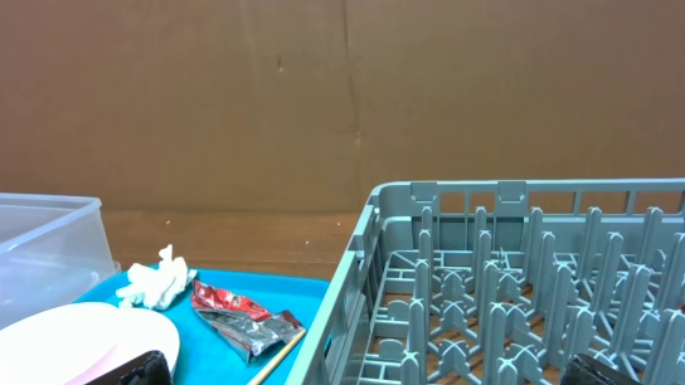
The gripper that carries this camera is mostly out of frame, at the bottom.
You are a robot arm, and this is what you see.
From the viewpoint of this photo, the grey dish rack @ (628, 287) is 29.7cm away.
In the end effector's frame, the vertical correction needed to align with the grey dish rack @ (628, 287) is 9.4cm down.
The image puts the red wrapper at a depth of 37.0cm.
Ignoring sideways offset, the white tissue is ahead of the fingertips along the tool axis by 30.7cm.
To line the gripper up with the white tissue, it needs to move 22.8cm left.
